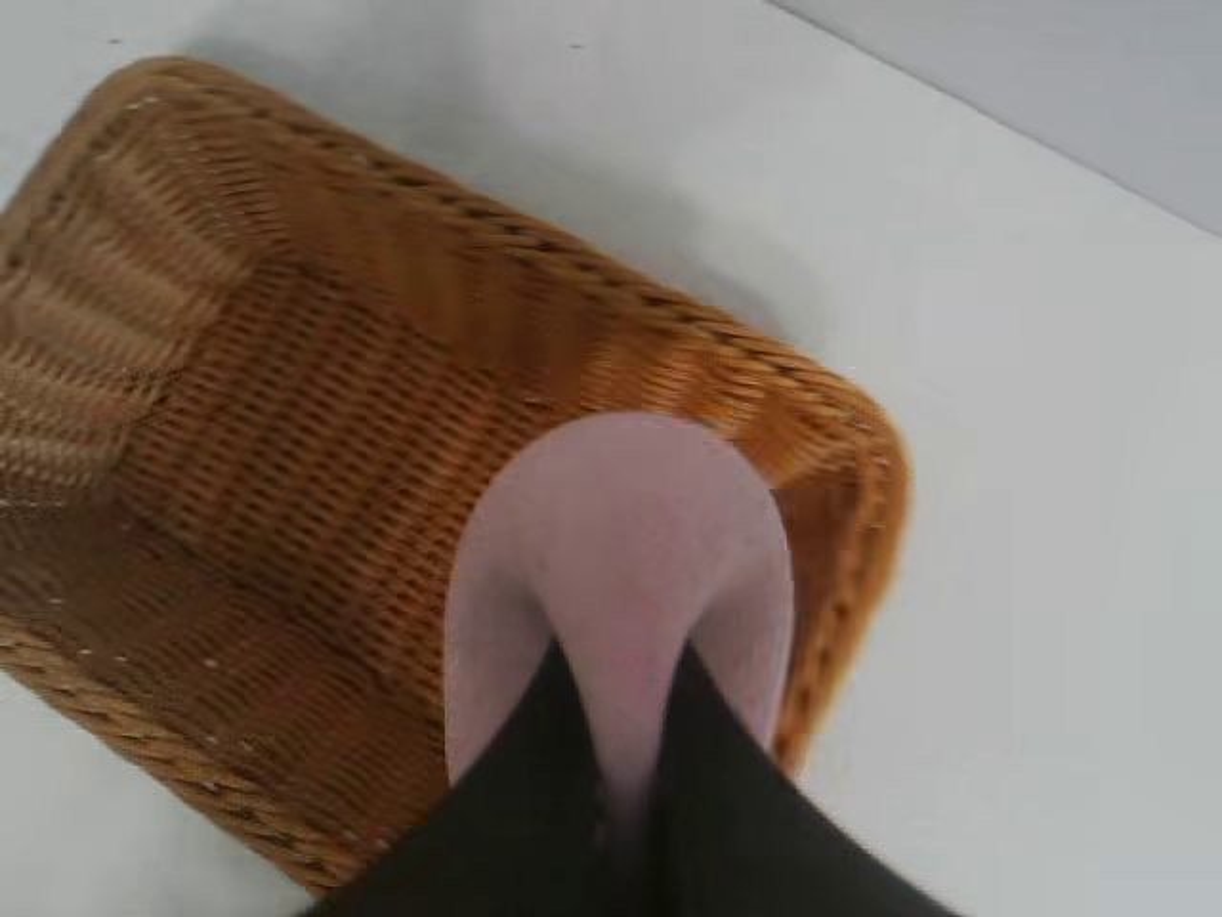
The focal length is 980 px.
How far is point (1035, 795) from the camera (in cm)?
31.7
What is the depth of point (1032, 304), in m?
0.352
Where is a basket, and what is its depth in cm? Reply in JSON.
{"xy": [251, 440], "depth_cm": 35.3}
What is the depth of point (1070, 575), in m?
0.332
